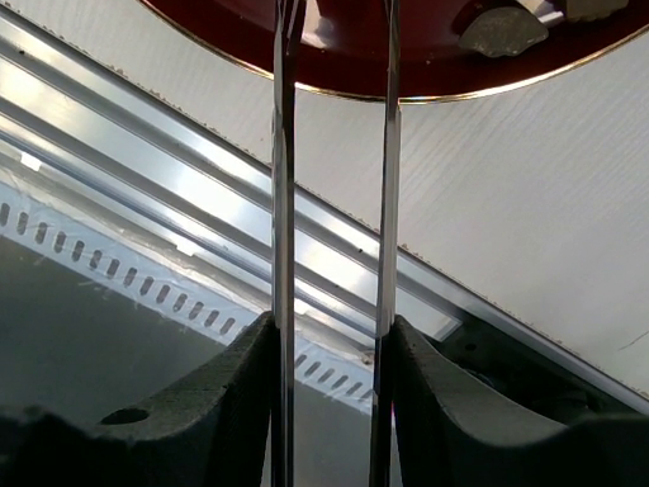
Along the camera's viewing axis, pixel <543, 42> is 19 centimetres out.
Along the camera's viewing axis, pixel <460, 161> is 24 centimetres out.
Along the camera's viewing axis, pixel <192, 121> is 24 centimetres out.
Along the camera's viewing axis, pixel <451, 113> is 23 centimetres out.
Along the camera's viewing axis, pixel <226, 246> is 29 centimetres out.
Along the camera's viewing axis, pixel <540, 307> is 29 centimetres out.
